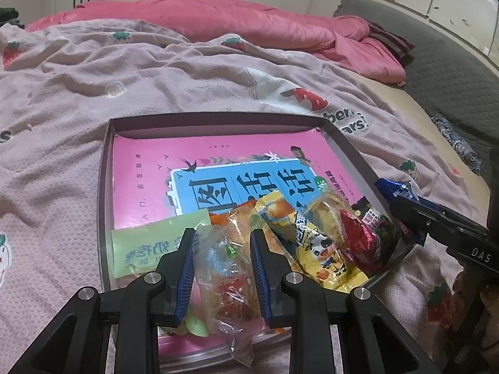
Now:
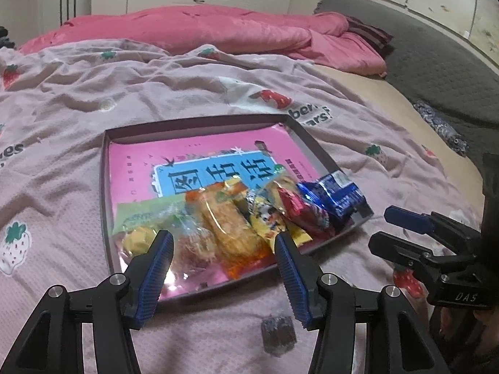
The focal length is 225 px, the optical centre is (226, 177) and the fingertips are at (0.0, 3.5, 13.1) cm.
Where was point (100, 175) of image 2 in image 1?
[101, 177]
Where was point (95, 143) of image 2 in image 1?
[97, 135]
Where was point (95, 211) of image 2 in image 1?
[91, 226]
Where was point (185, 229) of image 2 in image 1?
[212, 263]
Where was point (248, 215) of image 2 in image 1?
[293, 246]
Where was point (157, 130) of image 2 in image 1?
[175, 124]
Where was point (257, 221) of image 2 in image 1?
[306, 255]
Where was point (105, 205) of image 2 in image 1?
[104, 218]
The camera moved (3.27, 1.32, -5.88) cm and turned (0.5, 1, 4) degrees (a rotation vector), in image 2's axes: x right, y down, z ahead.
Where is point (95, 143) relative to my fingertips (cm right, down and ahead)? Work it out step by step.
Same point in image 1: (97, 135)
Lens distortion: too large to triangulate
Depth by eye ≈ 27.5 cm
Right of the camera ≈ -18.3 cm
Down from the camera ≈ -4.9 cm
From the fingertips = (right, down, depth) - fingertips = (-18.3, -4.9, 27.5) - (0.0, 3.5, 13.1) = (-18.3, -8.4, 14.4) cm
Would the fingertips close on that exact spot? no
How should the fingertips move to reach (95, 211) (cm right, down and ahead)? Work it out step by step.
Same point in image 1: (91, 226)
Lens distortion: too large to triangulate
Depth by eye ≈ 21.6 cm
Right of the camera ≈ -14.4 cm
Down from the camera ≈ 3.7 cm
From the fingertips = (right, down, depth) - fingertips = (-14.4, 3.7, 21.6) - (0.0, 3.5, 13.1) = (-14.4, 0.2, 8.5) cm
Would the fingertips close on that exact spot? no
